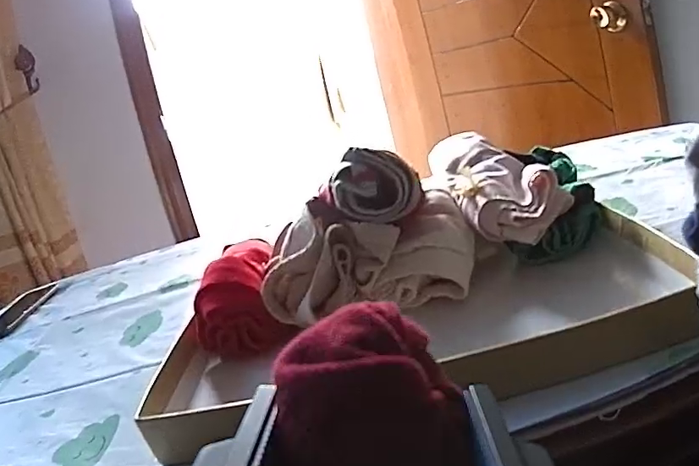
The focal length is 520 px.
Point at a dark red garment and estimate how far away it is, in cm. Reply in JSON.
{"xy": [234, 324], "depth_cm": 33.2}
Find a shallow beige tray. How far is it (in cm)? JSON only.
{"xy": [521, 319], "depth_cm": 31.3}
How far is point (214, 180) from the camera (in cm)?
277.8
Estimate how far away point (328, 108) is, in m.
3.05
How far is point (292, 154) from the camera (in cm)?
299.3
